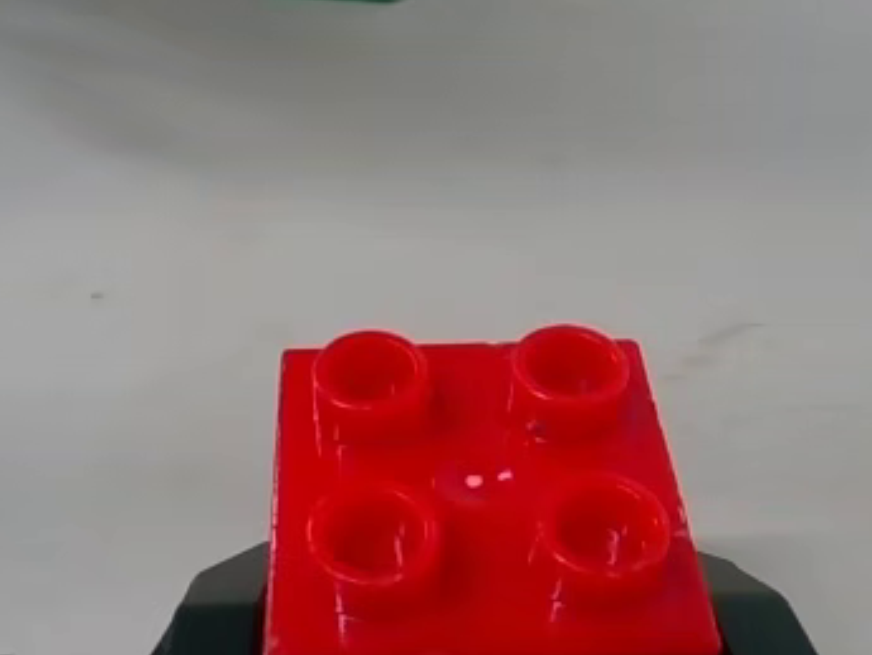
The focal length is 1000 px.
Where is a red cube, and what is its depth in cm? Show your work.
Position in the image: (489, 643)
Edges: (270, 596), (704, 585)
Size in the image = √((704 - 270)² + (596 - 585)²) = 434 px
True size ≈ 3.1 cm
Distance from the camera = focal length · true size / size in the image = 1000 · 3.1 / 434 = 7.1 cm
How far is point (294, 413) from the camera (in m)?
0.08
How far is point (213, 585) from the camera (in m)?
0.08
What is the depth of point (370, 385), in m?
0.08
